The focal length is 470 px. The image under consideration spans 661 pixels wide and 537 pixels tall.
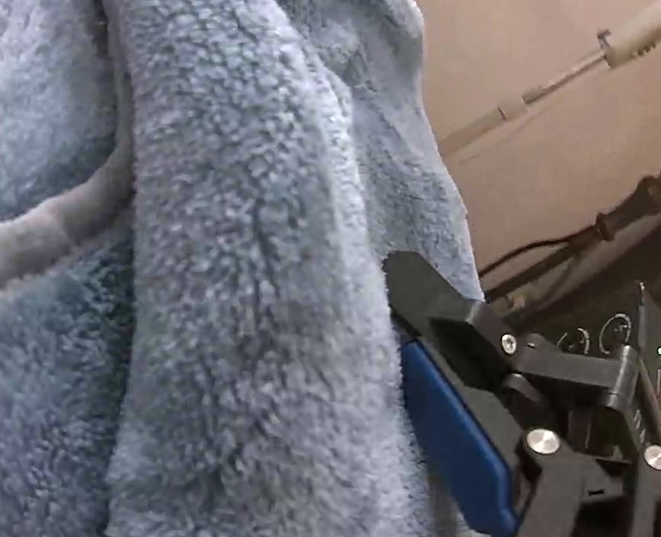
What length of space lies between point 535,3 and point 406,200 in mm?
1070

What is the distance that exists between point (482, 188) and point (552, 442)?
3.876 ft

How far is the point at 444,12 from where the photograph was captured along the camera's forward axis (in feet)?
3.14

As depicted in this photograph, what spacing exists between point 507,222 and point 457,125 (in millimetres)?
318

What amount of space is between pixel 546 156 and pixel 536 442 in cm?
120.9

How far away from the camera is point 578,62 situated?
3.177 feet

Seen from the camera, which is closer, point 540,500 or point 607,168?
point 540,500

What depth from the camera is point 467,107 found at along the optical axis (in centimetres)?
107.8

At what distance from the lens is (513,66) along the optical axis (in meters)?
1.01

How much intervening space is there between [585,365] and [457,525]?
0.248ft

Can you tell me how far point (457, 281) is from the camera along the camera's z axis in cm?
15.4

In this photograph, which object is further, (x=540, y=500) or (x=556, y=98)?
(x=556, y=98)

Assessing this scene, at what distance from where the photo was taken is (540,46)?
0.97 metres

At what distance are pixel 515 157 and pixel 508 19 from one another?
344 millimetres

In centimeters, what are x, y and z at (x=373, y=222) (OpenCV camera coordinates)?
(1.4, -1.4, 14.5)

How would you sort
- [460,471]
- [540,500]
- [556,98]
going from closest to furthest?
[540,500] < [460,471] < [556,98]

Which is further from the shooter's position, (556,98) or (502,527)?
(556,98)

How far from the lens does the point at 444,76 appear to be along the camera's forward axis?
1043mm

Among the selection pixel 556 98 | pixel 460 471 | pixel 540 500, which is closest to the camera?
pixel 540 500

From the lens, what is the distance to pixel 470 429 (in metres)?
0.09

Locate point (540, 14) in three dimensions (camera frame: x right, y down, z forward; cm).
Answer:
(53.8, -56.2, 92.4)

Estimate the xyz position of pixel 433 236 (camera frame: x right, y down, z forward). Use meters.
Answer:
(0.034, -0.010, 0.153)

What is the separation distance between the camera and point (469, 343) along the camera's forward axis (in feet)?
0.47
